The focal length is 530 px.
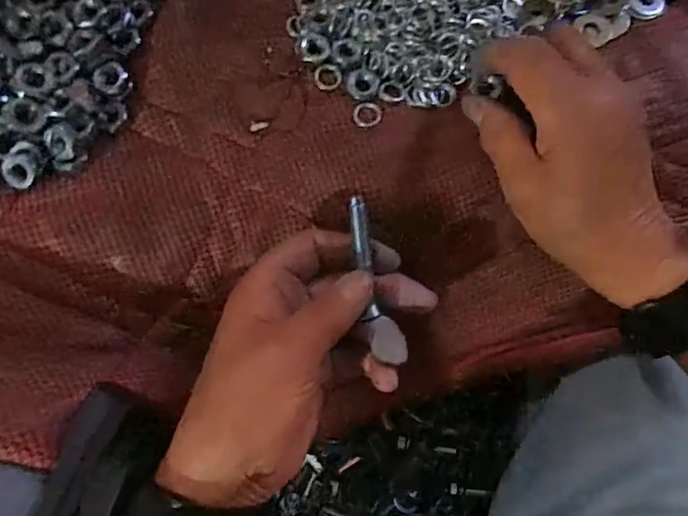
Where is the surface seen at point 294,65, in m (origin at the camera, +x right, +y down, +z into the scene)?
(-0.026, -0.103, 0.285)

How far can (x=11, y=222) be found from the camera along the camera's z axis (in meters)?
0.263

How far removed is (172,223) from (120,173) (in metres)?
0.035

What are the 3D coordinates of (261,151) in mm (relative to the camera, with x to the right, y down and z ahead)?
(-43, -55, 278)

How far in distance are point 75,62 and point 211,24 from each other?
7.1 cm

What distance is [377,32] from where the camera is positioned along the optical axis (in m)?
0.278

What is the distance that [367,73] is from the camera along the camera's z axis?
28.0cm

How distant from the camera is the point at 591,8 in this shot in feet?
0.956

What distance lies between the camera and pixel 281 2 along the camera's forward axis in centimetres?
29.2

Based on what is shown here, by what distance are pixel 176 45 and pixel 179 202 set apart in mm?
85

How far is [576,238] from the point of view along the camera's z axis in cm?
23.9

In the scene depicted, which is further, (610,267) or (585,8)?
(585,8)

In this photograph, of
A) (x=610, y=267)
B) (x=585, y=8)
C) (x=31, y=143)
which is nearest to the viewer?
(x=610, y=267)

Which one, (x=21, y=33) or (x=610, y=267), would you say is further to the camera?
(x=21, y=33)

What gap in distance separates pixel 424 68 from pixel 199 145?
125 millimetres

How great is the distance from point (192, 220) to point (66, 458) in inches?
4.82

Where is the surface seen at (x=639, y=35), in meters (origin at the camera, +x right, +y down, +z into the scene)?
(0.165, -0.124, 0.289)

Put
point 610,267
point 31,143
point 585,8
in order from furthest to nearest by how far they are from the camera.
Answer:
point 585,8 → point 31,143 → point 610,267

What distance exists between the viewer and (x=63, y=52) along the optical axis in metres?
0.269

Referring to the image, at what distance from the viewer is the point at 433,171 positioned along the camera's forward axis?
0.279 meters

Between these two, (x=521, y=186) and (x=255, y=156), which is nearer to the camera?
(x=521, y=186)

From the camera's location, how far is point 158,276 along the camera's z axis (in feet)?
0.897
